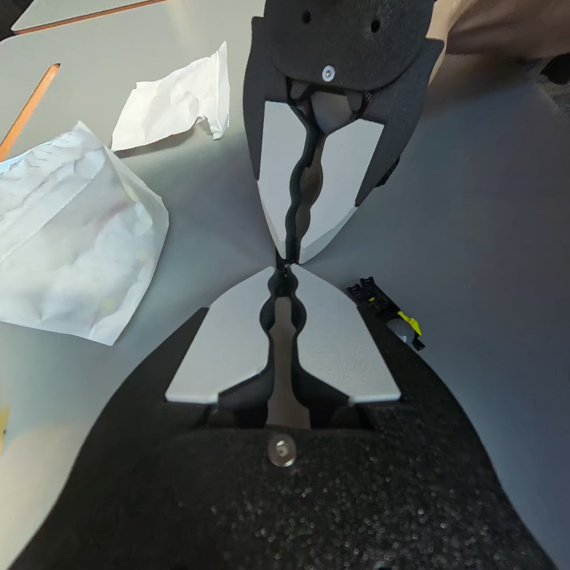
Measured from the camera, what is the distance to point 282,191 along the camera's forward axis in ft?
0.480

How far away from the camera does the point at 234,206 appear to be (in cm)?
21.1

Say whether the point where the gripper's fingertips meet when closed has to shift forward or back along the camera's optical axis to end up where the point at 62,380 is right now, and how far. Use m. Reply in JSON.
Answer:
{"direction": "forward", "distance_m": 0.022}

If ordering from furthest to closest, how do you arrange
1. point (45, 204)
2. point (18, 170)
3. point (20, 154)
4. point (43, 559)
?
point (20, 154) > point (18, 170) > point (45, 204) > point (43, 559)

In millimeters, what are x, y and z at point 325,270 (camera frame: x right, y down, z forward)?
(30, -10, 175)

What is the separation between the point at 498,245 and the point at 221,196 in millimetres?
219

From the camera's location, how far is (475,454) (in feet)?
0.171

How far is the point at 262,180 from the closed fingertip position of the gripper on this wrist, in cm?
5.7

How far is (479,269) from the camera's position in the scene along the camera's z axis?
0.161 meters

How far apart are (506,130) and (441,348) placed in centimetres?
20.5

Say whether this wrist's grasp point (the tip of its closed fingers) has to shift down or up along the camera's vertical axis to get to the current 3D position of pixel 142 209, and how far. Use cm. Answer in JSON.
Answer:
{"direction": "up", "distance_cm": 4.5}

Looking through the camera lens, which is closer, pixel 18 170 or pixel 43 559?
pixel 43 559

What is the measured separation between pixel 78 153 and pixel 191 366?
0.174m

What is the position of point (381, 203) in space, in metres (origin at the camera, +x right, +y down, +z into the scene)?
(0.077, -0.065, 0.192)

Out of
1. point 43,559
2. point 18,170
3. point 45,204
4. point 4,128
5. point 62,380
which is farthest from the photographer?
point 4,128

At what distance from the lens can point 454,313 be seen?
151 mm

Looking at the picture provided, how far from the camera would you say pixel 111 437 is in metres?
0.055

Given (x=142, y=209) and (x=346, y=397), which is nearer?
(x=346, y=397)

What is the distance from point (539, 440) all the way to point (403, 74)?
18.9 cm

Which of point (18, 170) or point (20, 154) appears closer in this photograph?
point (18, 170)

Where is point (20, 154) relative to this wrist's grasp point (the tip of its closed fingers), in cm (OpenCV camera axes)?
(-31.7, -14.8, 14.3)

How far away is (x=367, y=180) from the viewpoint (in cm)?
13.0

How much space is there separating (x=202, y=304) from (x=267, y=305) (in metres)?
0.096

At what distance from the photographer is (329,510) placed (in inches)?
1.65

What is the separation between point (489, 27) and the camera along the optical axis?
167 mm

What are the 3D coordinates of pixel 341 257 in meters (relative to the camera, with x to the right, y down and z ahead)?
(0.042, -0.020, 0.177)

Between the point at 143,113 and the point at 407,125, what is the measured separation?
11.86 inches
